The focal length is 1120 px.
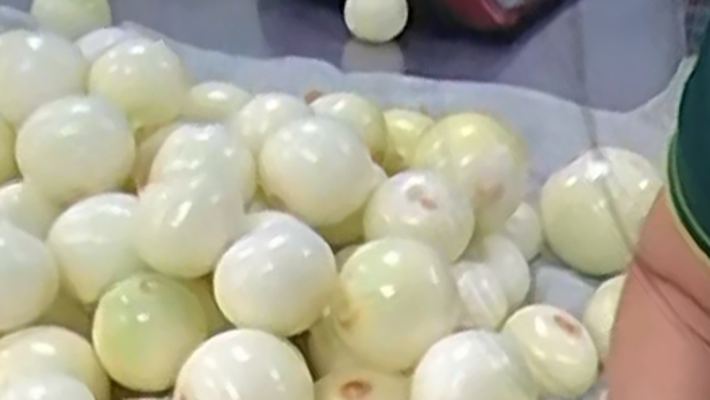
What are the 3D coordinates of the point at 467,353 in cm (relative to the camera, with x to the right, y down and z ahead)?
(6.3, 8.7, 63.2)

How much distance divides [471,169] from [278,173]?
0.538ft

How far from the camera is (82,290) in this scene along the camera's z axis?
708 millimetres

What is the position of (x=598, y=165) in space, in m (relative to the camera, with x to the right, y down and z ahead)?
(0.194, -0.028, 0.881)

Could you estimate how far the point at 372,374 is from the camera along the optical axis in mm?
658

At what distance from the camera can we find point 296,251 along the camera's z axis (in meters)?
0.648

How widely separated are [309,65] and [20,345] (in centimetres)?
64.8

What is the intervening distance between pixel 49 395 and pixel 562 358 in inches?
13.05

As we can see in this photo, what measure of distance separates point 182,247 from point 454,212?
0.184m

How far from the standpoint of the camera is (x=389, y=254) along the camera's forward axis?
665 millimetres

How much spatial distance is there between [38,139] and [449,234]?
0.273m

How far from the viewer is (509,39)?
4.568 ft

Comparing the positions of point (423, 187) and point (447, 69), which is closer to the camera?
point (423, 187)

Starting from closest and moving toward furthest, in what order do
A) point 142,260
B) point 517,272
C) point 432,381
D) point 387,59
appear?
point 432,381, point 142,260, point 517,272, point 387,59

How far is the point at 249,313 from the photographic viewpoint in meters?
0.647

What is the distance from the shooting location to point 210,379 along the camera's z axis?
61.0cm

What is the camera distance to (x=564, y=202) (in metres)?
0.890

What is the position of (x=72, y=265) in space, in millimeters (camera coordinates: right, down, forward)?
(-174, 40, 700)

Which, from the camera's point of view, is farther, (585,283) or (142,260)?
(585,283)

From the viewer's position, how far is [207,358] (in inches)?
24.32

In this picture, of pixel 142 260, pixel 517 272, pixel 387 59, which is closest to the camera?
pixel 142 260

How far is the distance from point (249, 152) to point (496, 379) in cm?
23.3

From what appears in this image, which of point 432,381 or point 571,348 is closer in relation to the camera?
point 432,381
